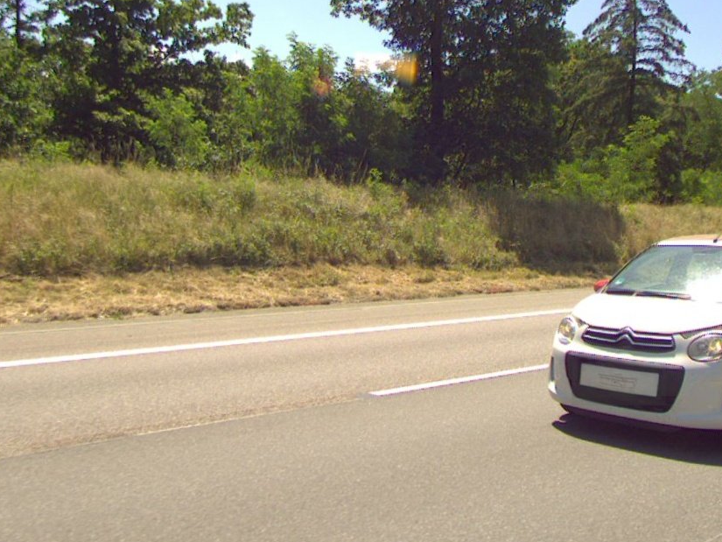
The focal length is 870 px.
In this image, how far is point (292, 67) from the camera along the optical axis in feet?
93.0

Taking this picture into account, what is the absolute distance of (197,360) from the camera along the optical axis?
974 cm

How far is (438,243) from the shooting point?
22.9 metres

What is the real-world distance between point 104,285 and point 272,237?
4842 millimetres

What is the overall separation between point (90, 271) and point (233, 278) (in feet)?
9.37

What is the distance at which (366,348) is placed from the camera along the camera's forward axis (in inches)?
424

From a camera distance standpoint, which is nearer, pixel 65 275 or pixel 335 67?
pixel 65 275

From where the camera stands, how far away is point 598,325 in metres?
7.16

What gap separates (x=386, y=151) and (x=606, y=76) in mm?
20130

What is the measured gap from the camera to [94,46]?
29.0 meters

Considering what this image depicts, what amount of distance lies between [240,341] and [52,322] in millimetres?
3889

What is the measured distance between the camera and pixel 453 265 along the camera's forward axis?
22752 mm

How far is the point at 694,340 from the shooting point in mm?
6407

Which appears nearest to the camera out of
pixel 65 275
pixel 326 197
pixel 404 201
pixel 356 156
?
pixel 65 275

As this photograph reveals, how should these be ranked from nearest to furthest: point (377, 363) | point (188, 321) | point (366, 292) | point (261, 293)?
point (377, 363) < point (188, 321) < point (261, 293) < point (366, 292)

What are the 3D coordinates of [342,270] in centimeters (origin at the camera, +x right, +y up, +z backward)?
(-43, 2, -1973)

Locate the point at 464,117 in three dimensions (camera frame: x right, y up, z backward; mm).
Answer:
(3904, 5632, -33223)

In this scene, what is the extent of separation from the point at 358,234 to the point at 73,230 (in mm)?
7580

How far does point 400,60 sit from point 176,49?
933 centimetres

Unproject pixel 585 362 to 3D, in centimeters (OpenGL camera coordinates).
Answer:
(179, -70, -711)

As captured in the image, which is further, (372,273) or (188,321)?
(372,273)

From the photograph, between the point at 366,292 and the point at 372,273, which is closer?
the point at 366,292

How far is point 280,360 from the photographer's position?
9.79m
